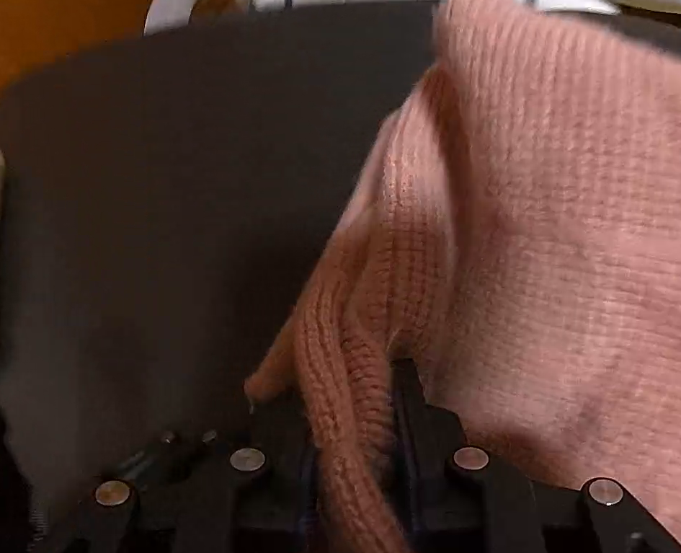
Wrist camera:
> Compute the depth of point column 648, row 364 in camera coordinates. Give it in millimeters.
It's roughly 95 mm from the lens.
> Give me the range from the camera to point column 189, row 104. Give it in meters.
Close to 0.311 m.
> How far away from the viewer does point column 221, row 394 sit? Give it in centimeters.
20.4 cm or so.
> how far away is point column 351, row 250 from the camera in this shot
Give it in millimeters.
Maybe 128 mm.
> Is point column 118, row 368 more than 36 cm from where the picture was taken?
No
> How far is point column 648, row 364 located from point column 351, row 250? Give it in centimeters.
Around 9.1 cm.
